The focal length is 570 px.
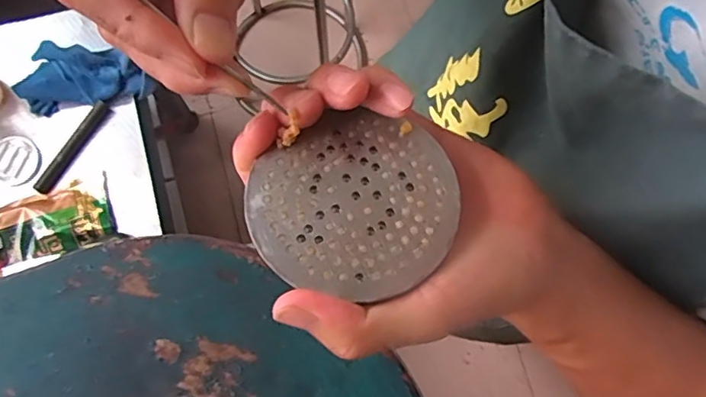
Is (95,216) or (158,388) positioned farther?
(95,216)

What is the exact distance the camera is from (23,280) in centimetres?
29.1

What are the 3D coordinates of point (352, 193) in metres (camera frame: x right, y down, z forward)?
(0.000, -0.002, 0.230)

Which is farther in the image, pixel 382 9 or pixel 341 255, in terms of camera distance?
pixel 382 9

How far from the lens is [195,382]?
28.0cm

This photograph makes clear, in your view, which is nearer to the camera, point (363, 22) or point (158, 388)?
point (158, 388)

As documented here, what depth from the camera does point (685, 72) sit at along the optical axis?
9.73 inches

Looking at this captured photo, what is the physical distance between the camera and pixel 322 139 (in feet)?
0.781

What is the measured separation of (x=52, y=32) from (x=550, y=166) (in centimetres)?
102.7

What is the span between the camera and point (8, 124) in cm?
100.9

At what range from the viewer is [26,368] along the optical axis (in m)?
0.281

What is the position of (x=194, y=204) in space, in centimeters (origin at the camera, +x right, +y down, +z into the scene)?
(-30.6, 1.3, 110.7)

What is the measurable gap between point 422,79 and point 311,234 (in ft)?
0.759

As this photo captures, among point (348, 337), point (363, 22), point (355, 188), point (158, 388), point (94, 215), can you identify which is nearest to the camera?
point (348, 337)

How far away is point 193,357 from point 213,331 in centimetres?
1.6

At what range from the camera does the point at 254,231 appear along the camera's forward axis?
0.221m

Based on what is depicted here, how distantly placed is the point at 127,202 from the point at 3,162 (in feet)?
0.701

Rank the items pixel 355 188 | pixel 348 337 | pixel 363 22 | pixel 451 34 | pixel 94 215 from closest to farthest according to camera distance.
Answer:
1. pixel 348 337
2. pixel 355 188
3. pixel 451 34
4. pixel 94 215
5. pixel 363 22

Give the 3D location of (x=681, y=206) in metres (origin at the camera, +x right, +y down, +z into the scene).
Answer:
(0.139, 0.003, 0.242)

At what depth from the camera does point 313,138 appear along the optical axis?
0.780 ft

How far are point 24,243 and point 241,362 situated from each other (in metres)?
0.797

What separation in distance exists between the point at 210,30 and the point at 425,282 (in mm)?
120

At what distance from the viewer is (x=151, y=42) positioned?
0.194 m
